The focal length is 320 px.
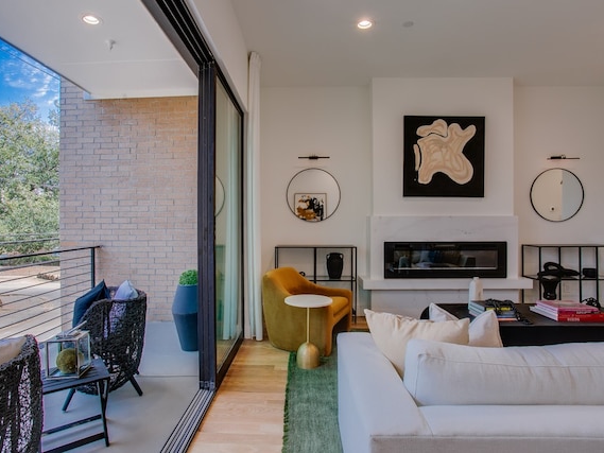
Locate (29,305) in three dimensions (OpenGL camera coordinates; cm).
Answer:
(-236, -68, -292)

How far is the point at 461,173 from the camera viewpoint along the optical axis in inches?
151

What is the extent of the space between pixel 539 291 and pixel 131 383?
4.55 m

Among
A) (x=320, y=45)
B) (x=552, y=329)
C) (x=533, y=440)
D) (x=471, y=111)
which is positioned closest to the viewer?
(x=533, y=440)

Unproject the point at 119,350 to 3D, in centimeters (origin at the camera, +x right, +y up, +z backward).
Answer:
(-118, -80, -215)

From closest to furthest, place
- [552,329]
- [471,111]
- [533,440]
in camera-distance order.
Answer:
1. [533,440]
2. [552,329]
3. [471,111]

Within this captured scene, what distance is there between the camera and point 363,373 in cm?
124

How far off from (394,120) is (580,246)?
276cm

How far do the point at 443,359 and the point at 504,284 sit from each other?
3332 millimetres

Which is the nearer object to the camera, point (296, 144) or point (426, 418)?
point (426, 418)

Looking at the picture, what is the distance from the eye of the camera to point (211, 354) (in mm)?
2343

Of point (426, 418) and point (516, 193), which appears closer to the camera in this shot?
point (426, 418)

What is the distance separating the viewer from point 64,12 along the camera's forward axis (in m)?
2.28

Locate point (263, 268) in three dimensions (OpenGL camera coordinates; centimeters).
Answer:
(-48, -54, -413)

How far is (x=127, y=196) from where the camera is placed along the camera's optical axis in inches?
149

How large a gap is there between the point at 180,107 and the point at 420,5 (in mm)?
2688

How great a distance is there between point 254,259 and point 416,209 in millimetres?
2046

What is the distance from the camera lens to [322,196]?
411 cm

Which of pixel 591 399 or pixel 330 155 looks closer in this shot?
pixel 591 399

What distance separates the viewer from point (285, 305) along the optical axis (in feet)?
9.73

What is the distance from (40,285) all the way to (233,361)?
76.1 inches

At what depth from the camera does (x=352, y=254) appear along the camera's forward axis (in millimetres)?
3969

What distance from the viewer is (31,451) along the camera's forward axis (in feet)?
4.13
